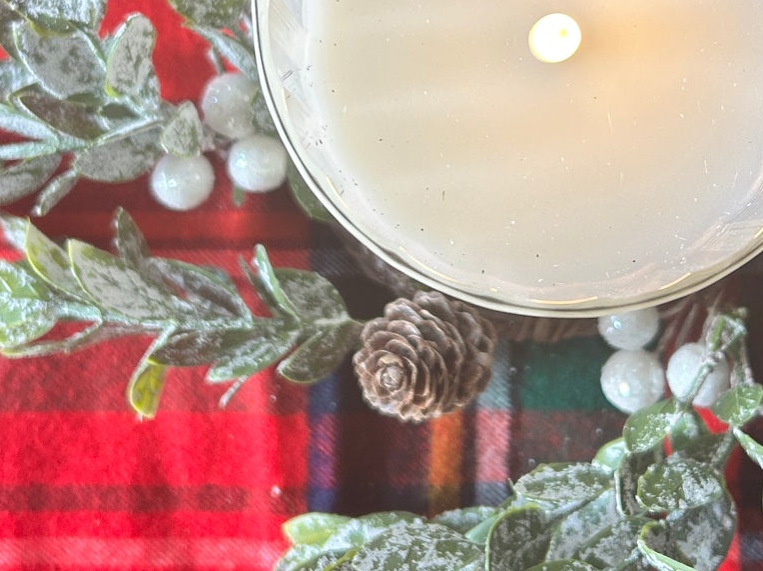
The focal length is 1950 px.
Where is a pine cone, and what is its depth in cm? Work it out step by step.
Pixel: (424, 357)
Endpoints: (359, 386), (490, 328)
Apparent size = √((490 - 359)² + (386 - 328)²) = 143 px
True size ≈ 2.6 cm
Depth = focal length × true size / apparent size = 1950 × 2.6 / 143 = 35.5 cm
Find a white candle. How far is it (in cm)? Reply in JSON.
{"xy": [561, 12], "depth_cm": 32.4}
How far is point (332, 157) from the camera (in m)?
0.317
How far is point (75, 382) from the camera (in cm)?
40.9
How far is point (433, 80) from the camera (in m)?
0.321
